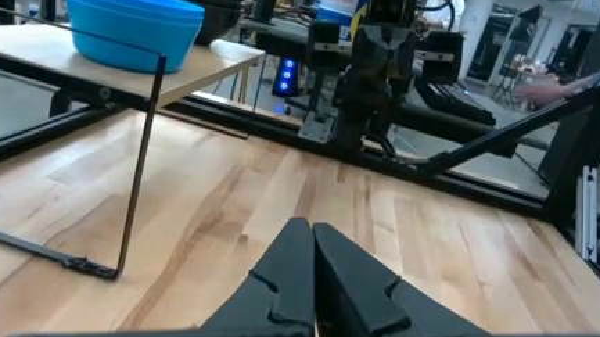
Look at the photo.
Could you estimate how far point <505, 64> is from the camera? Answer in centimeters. Around 419.1 cm.
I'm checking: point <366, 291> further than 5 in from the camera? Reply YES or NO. NO
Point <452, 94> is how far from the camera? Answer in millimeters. That's 1001 mm.
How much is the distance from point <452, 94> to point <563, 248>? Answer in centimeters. Around 43.0 cm, point to point.
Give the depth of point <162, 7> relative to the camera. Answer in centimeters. 36.6 cm.
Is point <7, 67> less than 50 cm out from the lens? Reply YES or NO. YES
